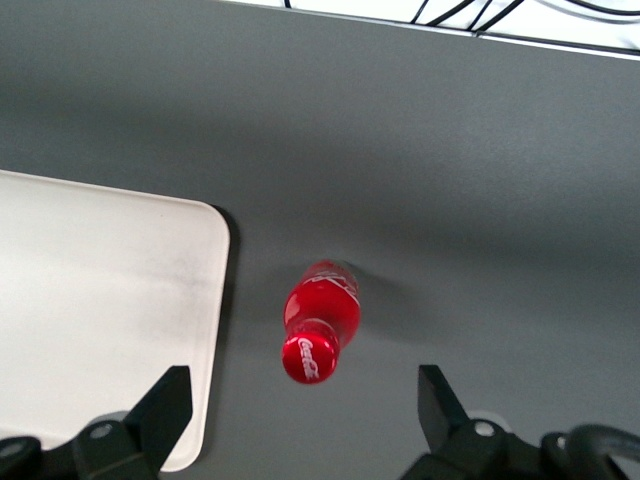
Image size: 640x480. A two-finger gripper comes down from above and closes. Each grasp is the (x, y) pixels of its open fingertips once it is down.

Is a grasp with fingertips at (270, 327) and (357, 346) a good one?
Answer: Yes

